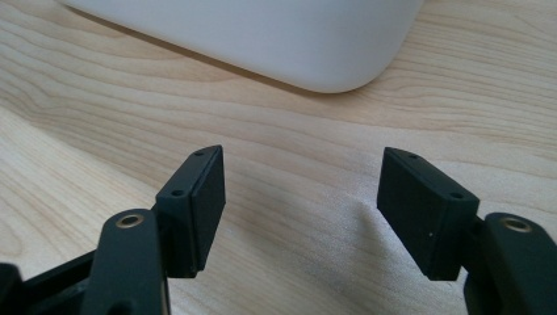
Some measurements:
Prompt: How far off is point (204, 297) from whoever took this picture? Roughly is fine.
Response: 4 inches

Prompt: Which one is deeper in the image, point (489, 244) or point (455, 84)?
Response: point (455, 84)

Prompt: Range to point (410, 265)? Roughly is fine.
Response: 4 inches

Prompt: From this vantage point, how far off is point (143, 46)? Roughly is fine.
Response: 7 inches

Prompt: What distance is there between point (205, 117) and point (410, 265)? Roughly is fine.
Response: 4 inches

Prompt: Straight-line distance, point (143, 46) to point (455, 84)? Roughly is fine.
Response: 7 inches

Prompt: please estimate depth for point (205, 117)
Roughly is fine.
Response: 6 inches

Prompt: Tell me the distance from the viewpoint to point (159, 99). Roughly is fine.
Response: 6 inches

